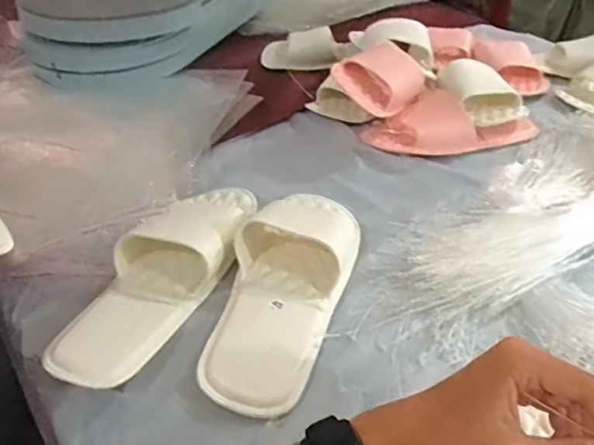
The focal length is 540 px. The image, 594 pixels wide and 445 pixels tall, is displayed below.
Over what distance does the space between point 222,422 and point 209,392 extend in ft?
0.086

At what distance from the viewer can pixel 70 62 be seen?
859 millimetres

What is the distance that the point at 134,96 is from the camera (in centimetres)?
85.9

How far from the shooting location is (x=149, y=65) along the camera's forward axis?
855mm

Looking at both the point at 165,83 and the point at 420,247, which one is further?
the point at 165,83

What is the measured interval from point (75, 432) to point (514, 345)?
0.340 metres

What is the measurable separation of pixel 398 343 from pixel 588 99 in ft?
1.808

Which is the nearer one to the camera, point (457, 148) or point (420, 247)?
point (420, 247)

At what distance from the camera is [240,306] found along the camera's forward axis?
488 mm

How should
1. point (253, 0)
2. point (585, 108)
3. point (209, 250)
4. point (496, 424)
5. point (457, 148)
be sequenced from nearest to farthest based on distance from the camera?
1. point (496, 424)
2. point (209, 250)
3. point (457, 148)
4. point (585, 108)
5. point (253, 0)

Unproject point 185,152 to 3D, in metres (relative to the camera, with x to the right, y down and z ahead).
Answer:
(-0.144, -0.090, 0.693)

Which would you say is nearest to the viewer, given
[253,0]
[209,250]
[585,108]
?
[209,250]

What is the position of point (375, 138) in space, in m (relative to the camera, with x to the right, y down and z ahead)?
(0.103, -0.110, 0.702)

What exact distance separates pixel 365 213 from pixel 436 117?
16.1 centimetres

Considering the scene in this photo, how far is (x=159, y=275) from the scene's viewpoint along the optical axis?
530 millimetres

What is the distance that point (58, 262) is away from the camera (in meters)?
0.549

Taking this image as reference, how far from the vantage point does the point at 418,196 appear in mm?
637

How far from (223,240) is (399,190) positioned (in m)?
0.237

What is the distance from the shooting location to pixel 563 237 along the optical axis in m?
0.518

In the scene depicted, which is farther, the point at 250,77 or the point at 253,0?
the point at 253,0

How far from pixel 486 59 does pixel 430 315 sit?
0.530 m

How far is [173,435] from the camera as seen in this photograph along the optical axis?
0.418 metres

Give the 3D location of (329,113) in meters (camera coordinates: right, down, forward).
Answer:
(0.047, -0.157, 0.773)
